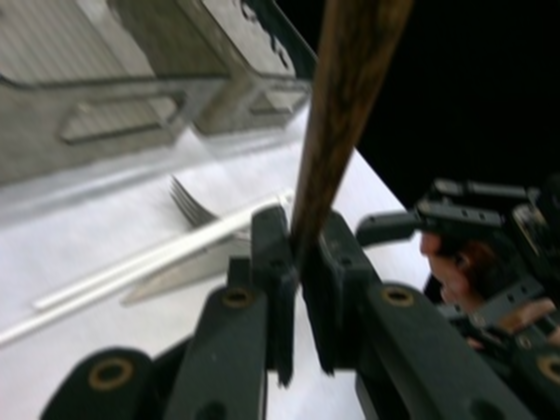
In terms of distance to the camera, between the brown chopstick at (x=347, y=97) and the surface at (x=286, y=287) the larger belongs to the surface at (x=286, y=287).
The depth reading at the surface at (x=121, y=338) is 19.2 centimeters.
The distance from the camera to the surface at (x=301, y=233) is 8.2 centimeters.
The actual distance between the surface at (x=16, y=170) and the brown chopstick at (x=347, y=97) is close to 19.8 centimeters.
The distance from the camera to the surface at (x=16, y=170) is 18.6 centimeters.
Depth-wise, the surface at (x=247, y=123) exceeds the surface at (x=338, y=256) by 27.3 centimeters.
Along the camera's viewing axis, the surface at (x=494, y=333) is 20.0 centimeters out.
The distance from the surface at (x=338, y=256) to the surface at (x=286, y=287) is 1.4 centimeters.
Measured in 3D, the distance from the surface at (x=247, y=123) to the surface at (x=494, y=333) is 25.5 centimeters.
